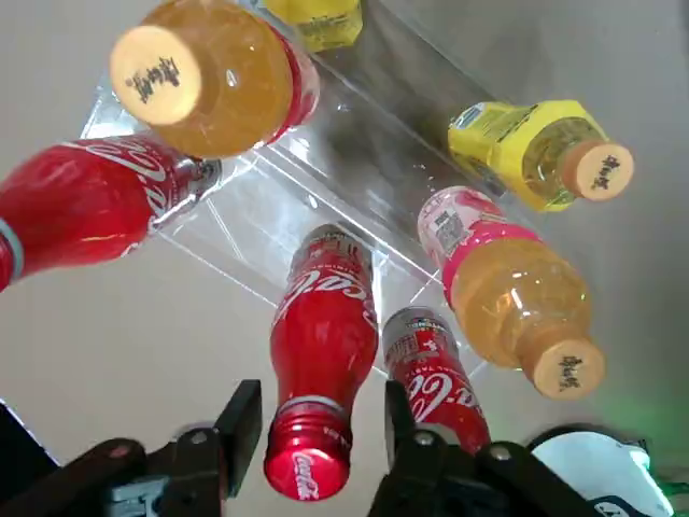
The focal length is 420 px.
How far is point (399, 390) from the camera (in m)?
0.136
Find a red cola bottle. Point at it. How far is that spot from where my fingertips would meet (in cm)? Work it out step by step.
Where the fingertips would meet: at (324, 400), depth ≈ 15.6 cm
Red cola bottle: at (324, 338), depth ≈ 16.9 cm
Ahead = object depth − fingertip depth = 16.9 − 15.6 = 1.3 cm
Right of the fingertips ≈ -0.1 cm
Down from the fingertips ≈ -2.1 cm
Distance = √(ahead² + right² + down²) = √(1.3² + (-0.1)² + (-2.1)²) = 2.5 cm
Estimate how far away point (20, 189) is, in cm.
14.1
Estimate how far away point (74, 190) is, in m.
0.152
